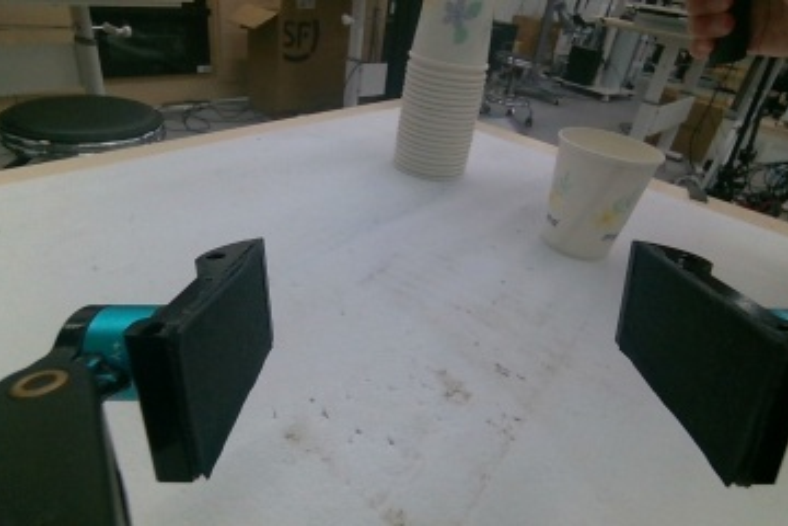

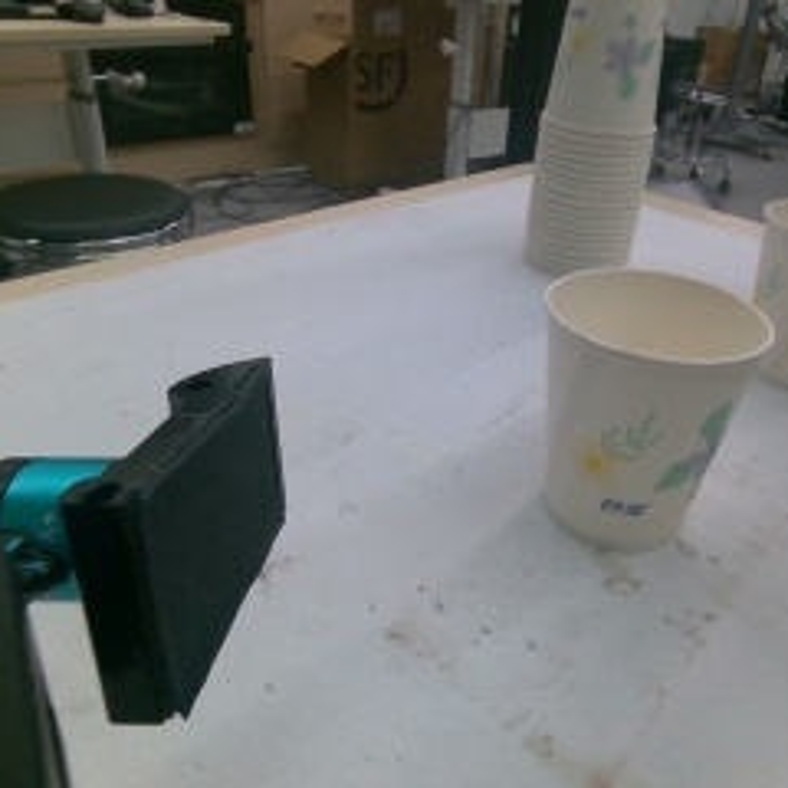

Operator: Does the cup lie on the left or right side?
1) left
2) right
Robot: 2
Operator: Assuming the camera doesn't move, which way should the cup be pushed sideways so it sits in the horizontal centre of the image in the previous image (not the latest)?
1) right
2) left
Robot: 2
